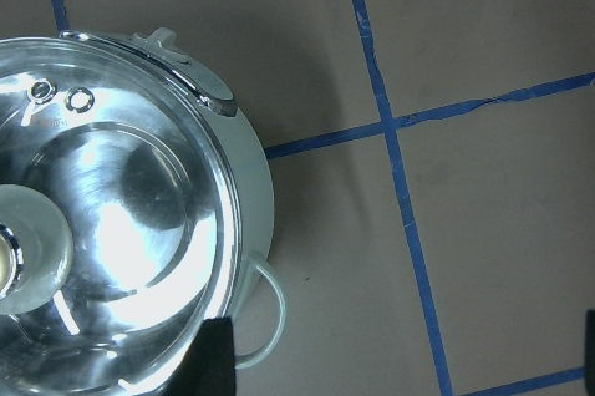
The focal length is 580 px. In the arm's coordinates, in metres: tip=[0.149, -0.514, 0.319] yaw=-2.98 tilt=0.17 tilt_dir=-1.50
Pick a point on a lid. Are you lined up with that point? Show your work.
Lid: at (79, 122)
Where the gripper would land: (373, 209)
Offset right in the picture ≈ -0.204 m
Offset up in the picture ≈ 0.072 m
Picture right, in the arm's axes = (cos(yaw), sin(yaw)) = (cos(-2.98), sin(-2.98)) = (-0.987, -0.161)
Picture up, in the arm's axes = (-sin(yaw), cos(yaw)) = (0.161, -0.987)
Move = offset right × picture right + offset up × picture up = -0.204 × (-0.987, -0.161) + 0.072 × (0.161, -0.987) = (0.213, -0.038) m
Goal = tip + move = (0.149, -0.514) + (0.213, -0.038) = (0.362, -0.552) m
Distance to move = √(0.213² + (-0.038)²) = 0.216 m
Lined up (within 0.02 m)? 0.216 ≥ 0.02, so no
